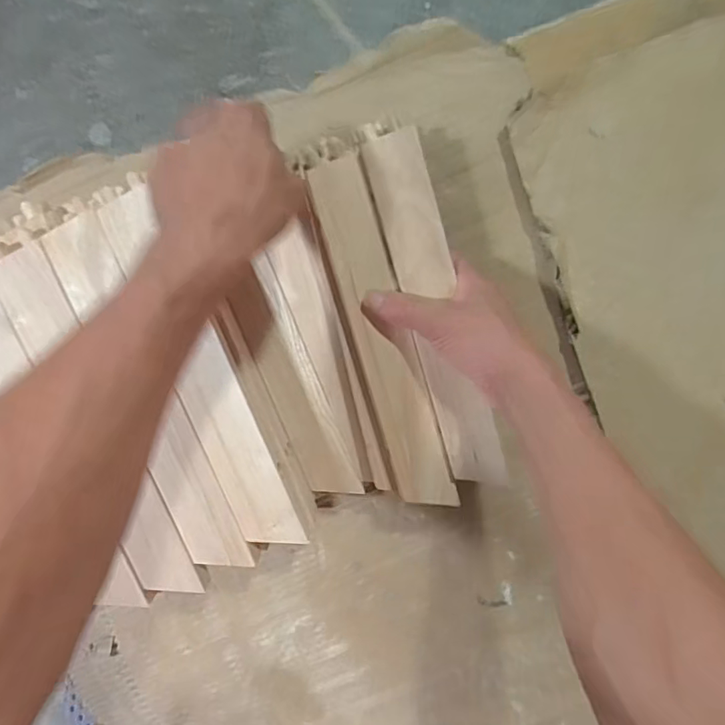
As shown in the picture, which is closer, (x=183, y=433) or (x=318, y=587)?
(x=183, y=433)

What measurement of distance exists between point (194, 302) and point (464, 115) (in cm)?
32.9

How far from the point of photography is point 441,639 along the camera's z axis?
0.525 meters

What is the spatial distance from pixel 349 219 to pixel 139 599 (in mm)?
341

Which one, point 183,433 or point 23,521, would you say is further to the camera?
point 183,433

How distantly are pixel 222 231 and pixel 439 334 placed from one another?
175mm

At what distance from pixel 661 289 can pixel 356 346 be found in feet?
0.942

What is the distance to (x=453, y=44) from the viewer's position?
1.480ft

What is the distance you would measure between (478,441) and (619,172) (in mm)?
267

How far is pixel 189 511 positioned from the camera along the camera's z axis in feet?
1.333

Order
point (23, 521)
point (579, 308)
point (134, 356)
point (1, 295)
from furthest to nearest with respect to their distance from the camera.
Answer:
point (579, 308) > point (1, 295) > point (134, 356) > point (23, 521)

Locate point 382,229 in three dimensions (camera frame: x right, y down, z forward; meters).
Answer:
(0.015, -0.102, 0.402)

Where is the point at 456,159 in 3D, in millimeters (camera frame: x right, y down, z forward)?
(83, -180, 466)

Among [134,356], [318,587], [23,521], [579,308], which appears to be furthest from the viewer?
[318,587]

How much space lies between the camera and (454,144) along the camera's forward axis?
18.32 inches

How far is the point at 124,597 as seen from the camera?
414 millimetres

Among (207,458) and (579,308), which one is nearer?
(207,458)

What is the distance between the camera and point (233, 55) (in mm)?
559

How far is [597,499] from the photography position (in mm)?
289

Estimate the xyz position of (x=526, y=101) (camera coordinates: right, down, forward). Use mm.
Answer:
(138, -219, 442)

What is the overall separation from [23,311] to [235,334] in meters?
0.150

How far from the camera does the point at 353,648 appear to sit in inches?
20.63

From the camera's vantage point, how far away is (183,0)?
21.78 inches
